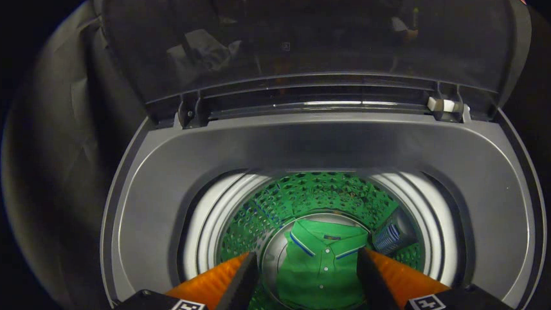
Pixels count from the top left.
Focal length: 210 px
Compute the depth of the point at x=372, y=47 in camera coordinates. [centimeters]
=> Roughly 12.7 centimeters from the viewpoint.
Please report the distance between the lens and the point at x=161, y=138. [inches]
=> Roughly 6.6 inches from the viewpoint.
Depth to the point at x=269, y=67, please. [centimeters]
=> I'd estimate 15.8 centimeters.
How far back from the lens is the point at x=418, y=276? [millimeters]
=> That's 79 millimeters.
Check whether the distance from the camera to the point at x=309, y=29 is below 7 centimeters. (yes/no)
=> no
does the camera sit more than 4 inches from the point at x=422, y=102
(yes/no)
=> yes
